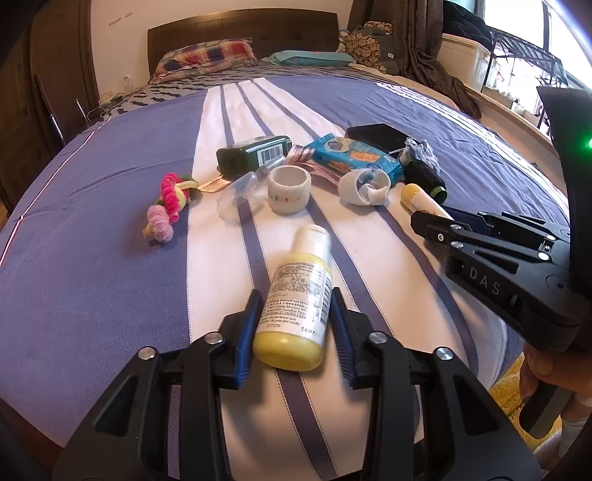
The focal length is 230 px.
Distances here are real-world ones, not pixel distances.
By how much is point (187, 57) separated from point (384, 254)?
1520mm

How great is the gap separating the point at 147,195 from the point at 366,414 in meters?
0.254

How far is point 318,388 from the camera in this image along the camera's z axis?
0.092m

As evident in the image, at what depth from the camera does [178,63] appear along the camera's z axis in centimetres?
92.3

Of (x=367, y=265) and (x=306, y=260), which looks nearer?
(x=306, y=260)

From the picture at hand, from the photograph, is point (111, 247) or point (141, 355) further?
point (111, 247)

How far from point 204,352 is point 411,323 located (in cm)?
10.7

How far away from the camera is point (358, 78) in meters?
0.870

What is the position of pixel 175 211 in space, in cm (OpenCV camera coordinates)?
(-8.9, -2.0, 15.1)

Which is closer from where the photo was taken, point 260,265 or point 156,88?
point 260,265

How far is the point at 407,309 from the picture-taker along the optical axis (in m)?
0.117

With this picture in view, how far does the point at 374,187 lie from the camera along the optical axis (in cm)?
17.2

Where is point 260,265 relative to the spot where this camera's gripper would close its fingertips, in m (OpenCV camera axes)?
(-0.023, -0.018, 0.011)

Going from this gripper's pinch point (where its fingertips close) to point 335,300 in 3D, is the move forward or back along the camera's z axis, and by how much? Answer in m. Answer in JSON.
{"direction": "back", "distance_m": 0.025}

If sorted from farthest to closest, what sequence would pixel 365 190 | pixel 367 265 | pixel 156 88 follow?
1. pixel 156 88
2. pixel 365 190
3. pixel 367 265

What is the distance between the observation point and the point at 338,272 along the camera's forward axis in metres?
0.137

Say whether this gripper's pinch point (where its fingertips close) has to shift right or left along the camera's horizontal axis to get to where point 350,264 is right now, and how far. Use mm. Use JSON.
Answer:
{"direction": "right", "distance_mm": 34}

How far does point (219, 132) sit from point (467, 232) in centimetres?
32.9

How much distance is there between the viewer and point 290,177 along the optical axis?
17.5 centimetres

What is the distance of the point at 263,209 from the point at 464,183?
8.99 inches

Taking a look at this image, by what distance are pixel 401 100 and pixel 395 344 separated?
73.3 cm

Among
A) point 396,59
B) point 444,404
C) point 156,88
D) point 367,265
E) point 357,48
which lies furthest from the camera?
point 357,48

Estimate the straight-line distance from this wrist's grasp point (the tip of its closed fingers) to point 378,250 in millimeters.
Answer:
63

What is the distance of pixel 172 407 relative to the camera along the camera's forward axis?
0.078 metres

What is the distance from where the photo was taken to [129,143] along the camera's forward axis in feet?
1.016

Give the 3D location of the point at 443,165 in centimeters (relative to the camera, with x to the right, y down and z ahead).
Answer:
(18.7, -9.4, 23.5)

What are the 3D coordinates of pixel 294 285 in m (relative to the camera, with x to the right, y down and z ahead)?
(-0.001, 0.021, 0.101)
